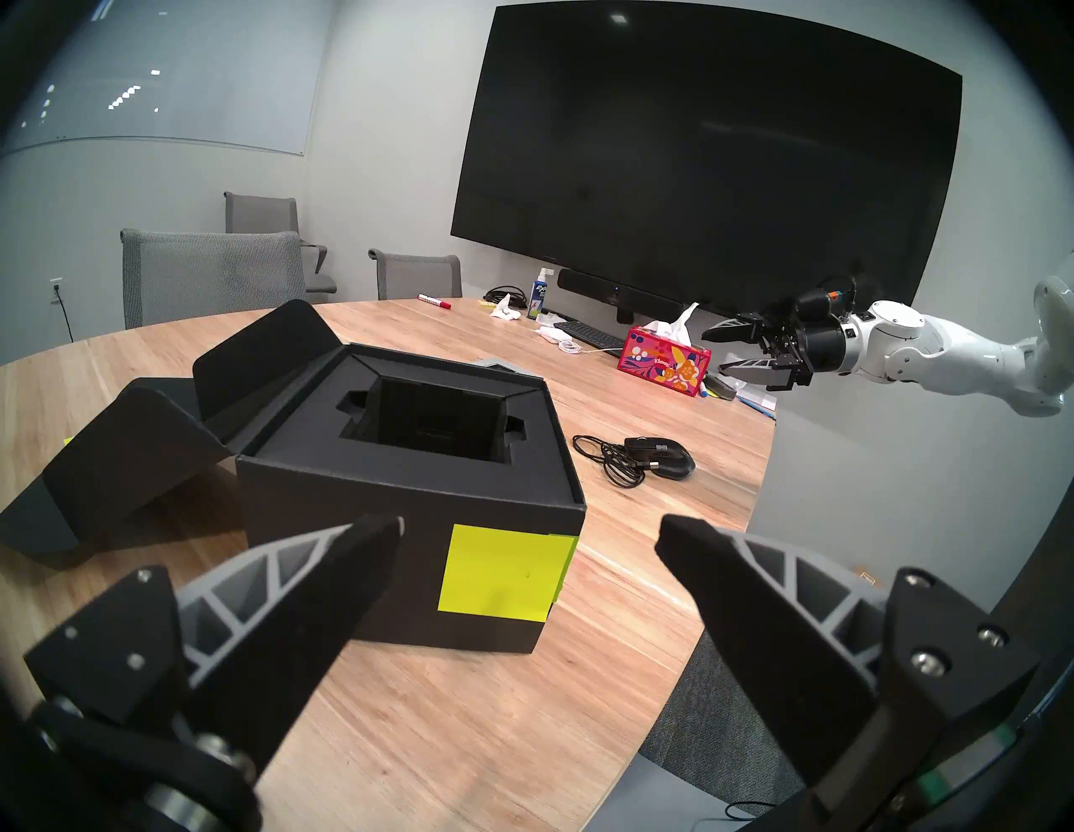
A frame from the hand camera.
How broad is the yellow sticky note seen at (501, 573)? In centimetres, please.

Around 8 centimetres.

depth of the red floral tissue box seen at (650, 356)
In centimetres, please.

Around 111 centimetres.

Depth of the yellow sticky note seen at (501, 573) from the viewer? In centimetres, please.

Around 26 centimetres.

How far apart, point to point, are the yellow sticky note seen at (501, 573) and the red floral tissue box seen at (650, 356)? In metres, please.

Around 0.95 metres.

